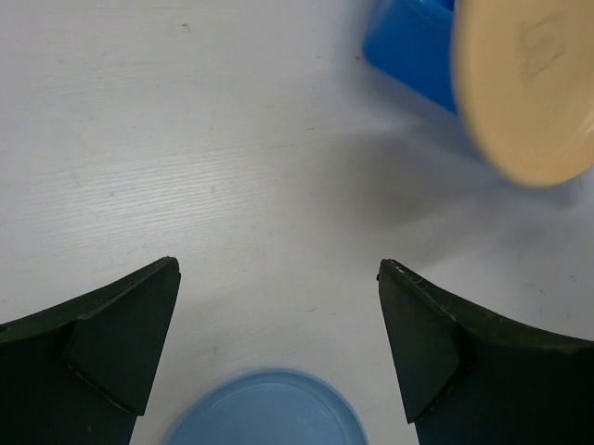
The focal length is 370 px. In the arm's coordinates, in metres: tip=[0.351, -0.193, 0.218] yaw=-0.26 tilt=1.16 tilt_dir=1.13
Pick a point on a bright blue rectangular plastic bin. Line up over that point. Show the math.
Bright blue rectangular plastic bin: pixel (409, 34)
Spot straight below the gripper: (202, 293)
Offset right in the image ≈ 0.183 m
Offset up in the image ≈ 0.267 m
Image right, in the arm's axes = (cos(yaw), sin(yaw)) = (cos(-0.26), sin(-0.26)) = (0.966, -0.257)
Image up, in the arm's axes = (-sin(yaw), cos(yaw)) = (0.257, 0.966)
Move = offset right * image right + offset up * image up = 0.183 * (0.966, -0.257) + 0.267 * (0.257, 0.966) = (0.245, 0.211) m
New position = tip + move = (0.351, -0.193) + (0.245, 0.211) = (0.596, 0.018) m
Distance to move = sqrt(0.245^2 + 0.211^2) = 0.323 m
Lined up already (within 0.02 m)? 0.323 >= 0.02, so no
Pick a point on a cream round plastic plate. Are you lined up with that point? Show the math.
Cream round plastic plate: pixel (524, 51)
Spot straight below the gripper: (202, 293)
Offset right in the image ≈ 0.170 m
Offset up in the image ≈ 0.151 m
Image right, in the arm's axes = (cos(yaw), sin(yaw)) = (cos(-0.26), sin(-0.26)) = (0.966, -0.257)
Image up, in the arm's axes = (-sin(yaw), cos(yaw)) = (0.257, 0.966)
Move = offset right * image right + offset up * image up = 0.170 * (0.966, -0.257) + 0.151 * (0.257, 0.966) = (0.203, 0.102) m
New position = tip + move = (0.351, -0.193) + (0.203, 0.102) = (0.554, -0.091) m
Distance to move = sqrt(0.203^2 + 0.102^2) = 0.227 m
Lined up (within 0.02 m)? 0.227 >= 0.02, so no
